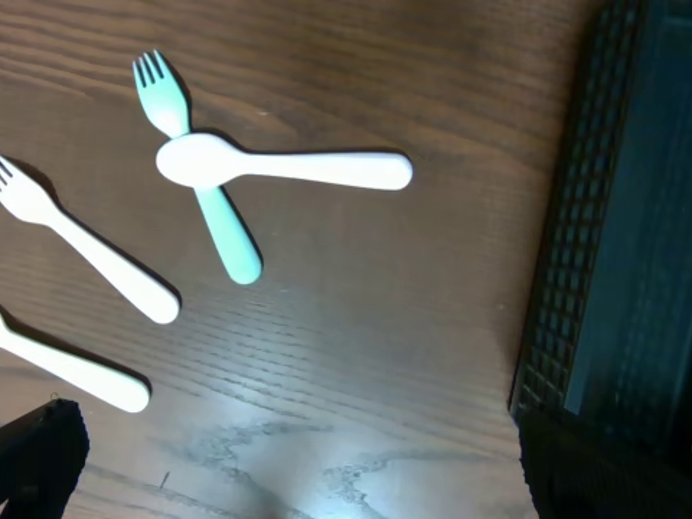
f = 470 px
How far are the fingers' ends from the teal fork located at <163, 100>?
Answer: 251 mm
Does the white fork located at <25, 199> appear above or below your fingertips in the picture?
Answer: above
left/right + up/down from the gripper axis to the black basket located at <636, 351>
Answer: right 210 mm; down 104 mm
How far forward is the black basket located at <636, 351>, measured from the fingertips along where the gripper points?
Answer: 163 mm
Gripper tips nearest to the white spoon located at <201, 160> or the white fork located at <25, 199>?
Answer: the white spoon
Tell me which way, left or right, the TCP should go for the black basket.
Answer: right
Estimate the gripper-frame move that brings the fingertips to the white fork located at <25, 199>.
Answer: left 178 mm; down 26 mm; forward 221 mm
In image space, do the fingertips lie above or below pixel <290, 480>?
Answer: above
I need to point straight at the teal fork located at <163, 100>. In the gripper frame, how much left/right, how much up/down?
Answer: left 83 mm; up 34 mm
